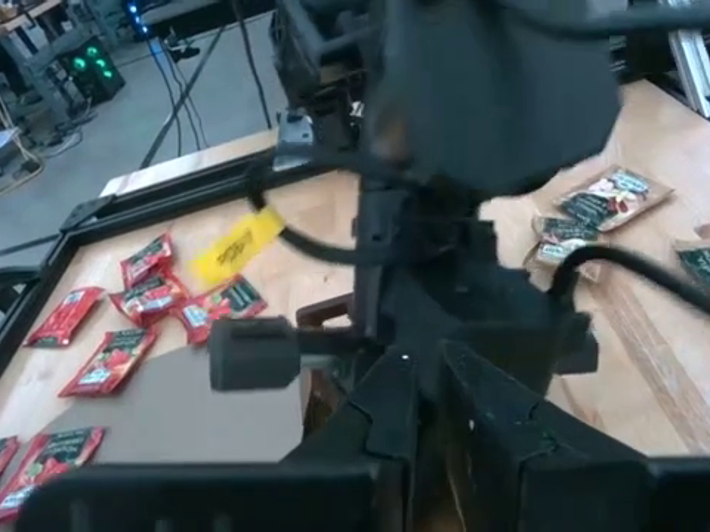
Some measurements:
[INFO] viewer distance to the spot at [92, 253]: 23.9 inches
[INFO] camera range to the spot at [107, 439]: 14.7 inches
[INFO] straight-line distance the spot at [67, 290] to the spot at [92, 253]: 2.6 inches
[INFO] camera-to-spot at [19, 45] distance: 158.7 inches
